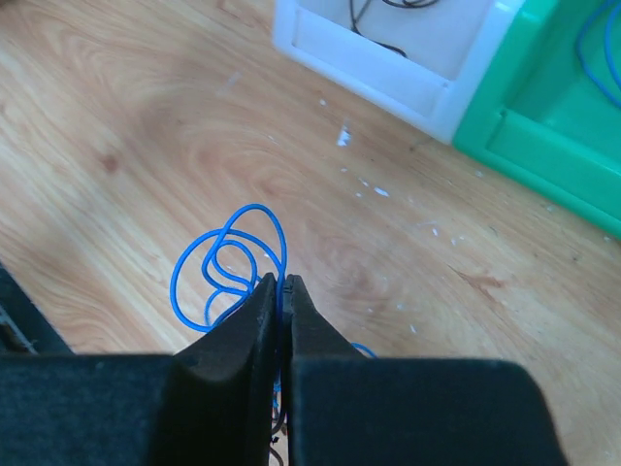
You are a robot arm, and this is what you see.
Operator: Can you tell how far the surface at x=605, y=102 is from the camera? Report lengths in centimeters.
Robot: 21.9 cm
Operator: Can you see whether the surface at x=493, y=39 or the surface at x=81, y=25 is farther from the camera?
Robot: the surface at x=81, y=25
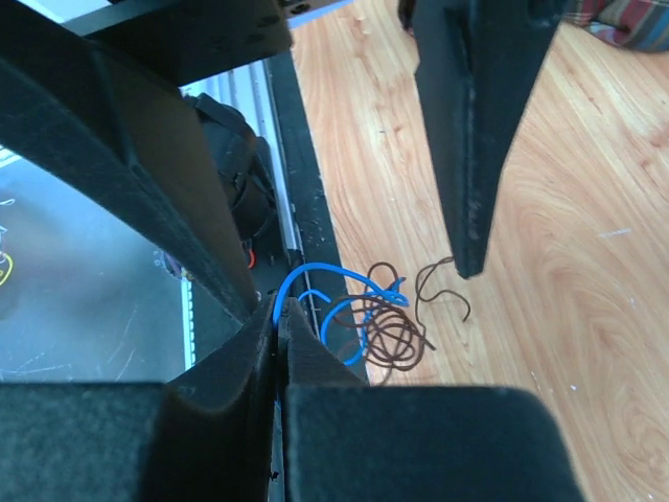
Operator: Can you tell how far the surface at x=76, y=113 is from the camera? Report lengths in centimeters.
Robot: 7.6 cm
Operator: Can you see whether the surface at x=534, y=255 or the surface at x=461, y=219 is farther from the camera?
Robot: the surface at x=534, y=255
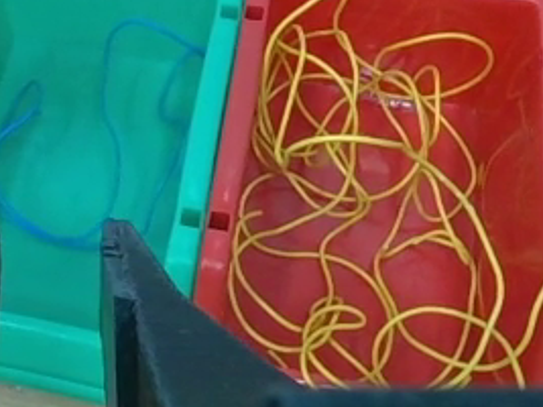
Operator: Can you tell how far the surface at x=78, y=340 is from the camera? Report lengths in centimeters.
Robot: 31.1 cm
Operator: Can you see whether the surface at x=167, y=367 or the surface at x=3, y=226 is farther from the camera?
Robot: the surface at x=3, y=226
